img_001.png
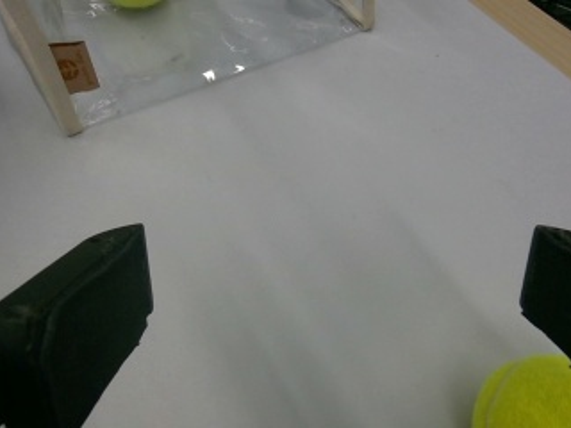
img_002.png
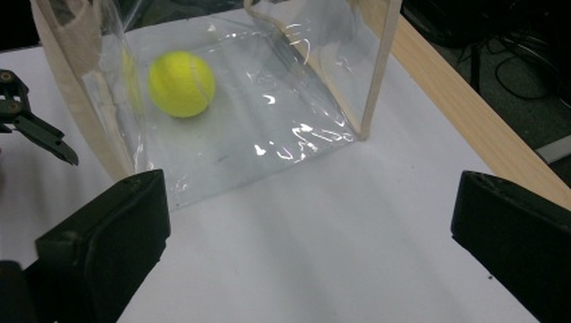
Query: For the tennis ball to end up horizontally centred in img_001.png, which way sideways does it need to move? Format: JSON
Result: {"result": "left"}
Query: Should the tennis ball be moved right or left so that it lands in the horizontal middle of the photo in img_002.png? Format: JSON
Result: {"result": "right"}
